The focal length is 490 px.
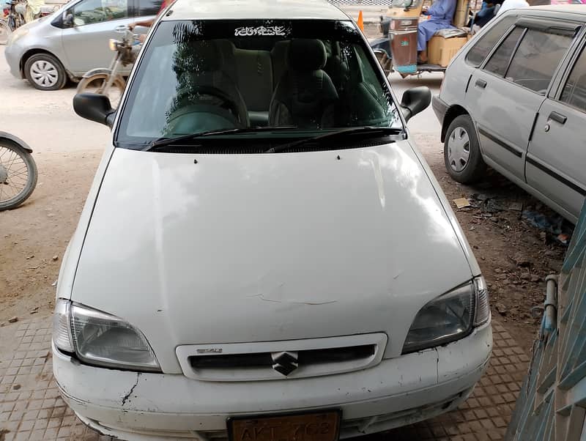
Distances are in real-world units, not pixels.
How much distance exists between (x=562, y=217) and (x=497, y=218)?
1.69ft

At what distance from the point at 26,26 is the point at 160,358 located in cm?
911

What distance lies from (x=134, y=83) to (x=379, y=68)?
1.41 metres

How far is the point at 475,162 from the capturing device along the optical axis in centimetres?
459

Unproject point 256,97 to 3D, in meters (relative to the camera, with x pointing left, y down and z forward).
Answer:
(0.22, -0.75, 3.00)

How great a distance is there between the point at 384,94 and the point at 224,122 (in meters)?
0.94

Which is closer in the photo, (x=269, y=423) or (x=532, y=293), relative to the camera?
(x=269, y=423)

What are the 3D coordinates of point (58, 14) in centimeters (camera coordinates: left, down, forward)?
(399, -351, 830)

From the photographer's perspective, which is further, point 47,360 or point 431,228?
point 47,360

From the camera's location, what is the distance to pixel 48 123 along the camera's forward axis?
6.64m

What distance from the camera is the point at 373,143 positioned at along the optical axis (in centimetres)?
247

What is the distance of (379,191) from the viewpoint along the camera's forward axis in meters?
2.16

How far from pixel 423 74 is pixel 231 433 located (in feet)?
34.2

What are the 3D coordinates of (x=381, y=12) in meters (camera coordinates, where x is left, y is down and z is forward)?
(-3.49, -8.24, 19.28)

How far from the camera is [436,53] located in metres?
9.05

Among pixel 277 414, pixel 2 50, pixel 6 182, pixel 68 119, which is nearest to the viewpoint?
pixel 277 414

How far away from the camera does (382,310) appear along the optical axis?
169 cm

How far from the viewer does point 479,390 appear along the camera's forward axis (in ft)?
8.14

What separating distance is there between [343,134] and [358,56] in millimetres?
783

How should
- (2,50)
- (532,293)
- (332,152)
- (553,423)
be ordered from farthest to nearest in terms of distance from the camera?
(2,50), (532,293), (332,152), (553,423)

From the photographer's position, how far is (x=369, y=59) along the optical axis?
2.98m

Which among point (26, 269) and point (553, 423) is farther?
point (26, 269)

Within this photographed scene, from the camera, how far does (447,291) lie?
5.88ft
